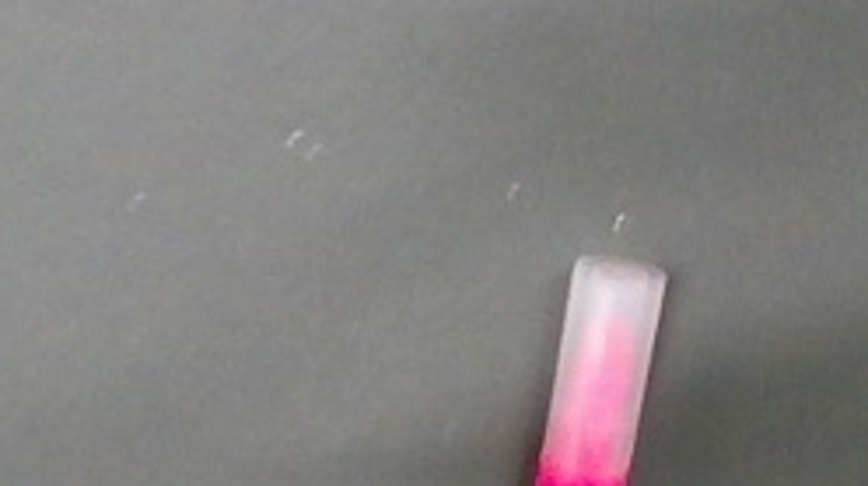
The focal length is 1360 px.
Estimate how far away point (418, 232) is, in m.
0.232
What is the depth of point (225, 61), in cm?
22.4
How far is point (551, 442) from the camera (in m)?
0.237
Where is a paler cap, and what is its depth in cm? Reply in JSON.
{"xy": [607, 365], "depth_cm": 23.1}
